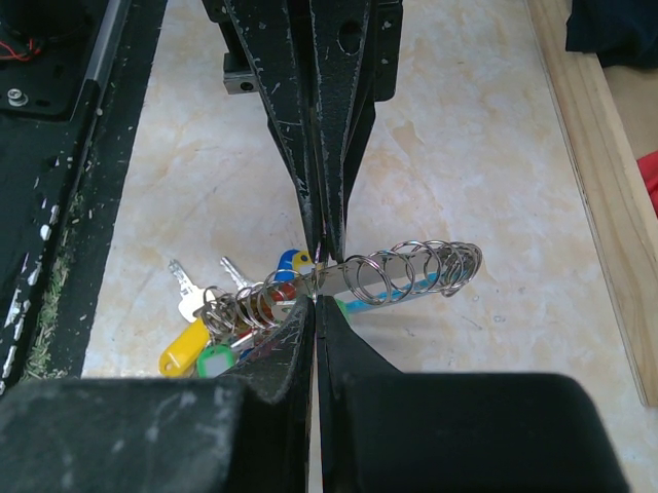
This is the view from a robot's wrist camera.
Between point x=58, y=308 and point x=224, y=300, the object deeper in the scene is point x=58, y=308.
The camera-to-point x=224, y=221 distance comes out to 0.322 metres.
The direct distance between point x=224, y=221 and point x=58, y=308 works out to 0.134 metres.
